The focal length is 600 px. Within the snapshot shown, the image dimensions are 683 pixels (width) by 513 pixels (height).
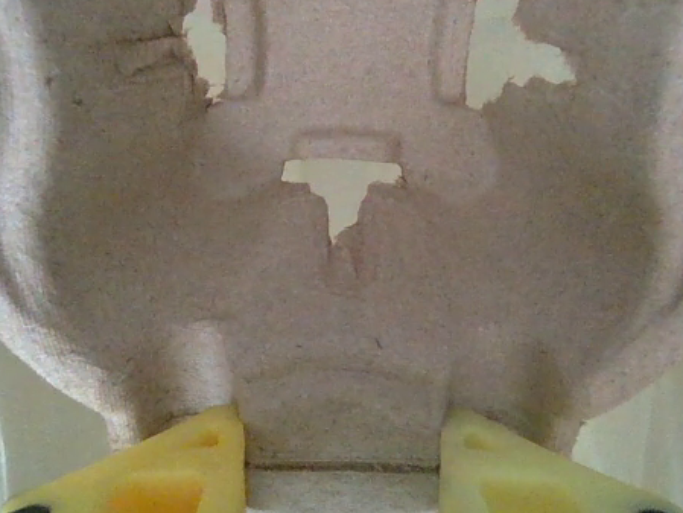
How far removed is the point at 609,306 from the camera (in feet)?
0.278

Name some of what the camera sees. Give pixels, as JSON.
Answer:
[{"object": "pulp carrier", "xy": [338, 93]}]

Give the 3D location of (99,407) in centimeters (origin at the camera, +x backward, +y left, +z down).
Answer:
(-8.6, 3.5, 2.2)

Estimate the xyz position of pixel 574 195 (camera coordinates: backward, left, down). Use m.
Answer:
(-0.090, -0.035, -0.009)

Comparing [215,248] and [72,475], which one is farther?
[215,248]

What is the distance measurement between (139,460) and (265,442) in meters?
0.018

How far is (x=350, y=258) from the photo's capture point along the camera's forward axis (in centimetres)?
9.9

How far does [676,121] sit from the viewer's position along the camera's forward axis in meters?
0.072

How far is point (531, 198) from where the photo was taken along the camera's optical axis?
0.097m

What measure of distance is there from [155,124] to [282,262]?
29mm

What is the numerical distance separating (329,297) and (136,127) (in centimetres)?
3.8

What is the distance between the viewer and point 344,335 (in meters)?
0.087

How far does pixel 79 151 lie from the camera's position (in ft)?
0.252

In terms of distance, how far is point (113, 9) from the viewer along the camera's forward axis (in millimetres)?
76

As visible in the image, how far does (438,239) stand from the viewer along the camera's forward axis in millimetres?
102

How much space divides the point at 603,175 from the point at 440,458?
0.045 meters

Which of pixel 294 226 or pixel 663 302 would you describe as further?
pixel 294 226
